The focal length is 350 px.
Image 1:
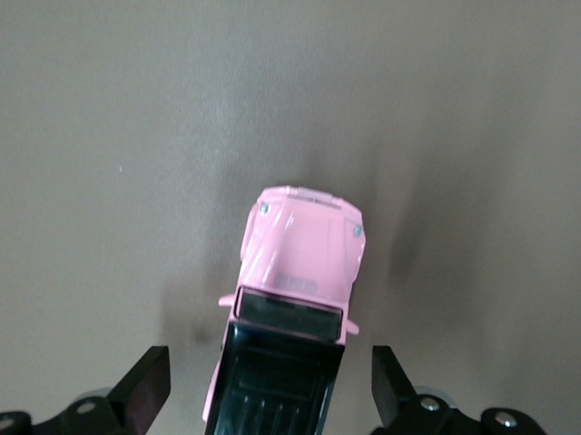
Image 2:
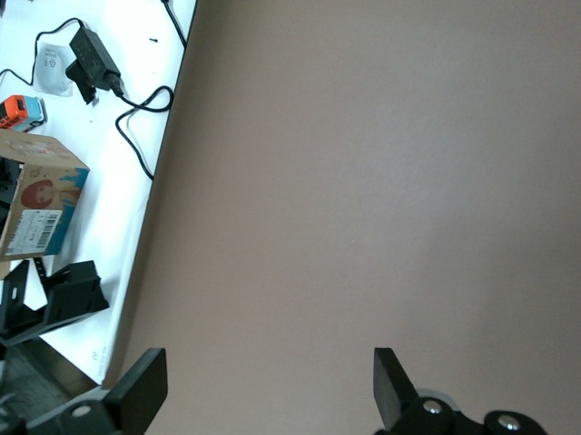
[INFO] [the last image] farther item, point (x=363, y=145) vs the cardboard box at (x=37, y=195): The cardboard box at (x=37, y=195).
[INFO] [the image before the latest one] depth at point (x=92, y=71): 0.16 m.
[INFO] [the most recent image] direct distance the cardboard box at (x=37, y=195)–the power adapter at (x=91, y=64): 0.25 m.
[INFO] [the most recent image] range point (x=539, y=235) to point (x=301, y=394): 0.36 m.
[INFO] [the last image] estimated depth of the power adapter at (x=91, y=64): 0.60 m.
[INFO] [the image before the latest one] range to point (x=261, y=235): 0.14 m.
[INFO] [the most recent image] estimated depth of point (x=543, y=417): 0.38 m.
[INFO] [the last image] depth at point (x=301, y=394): 0.50 m.
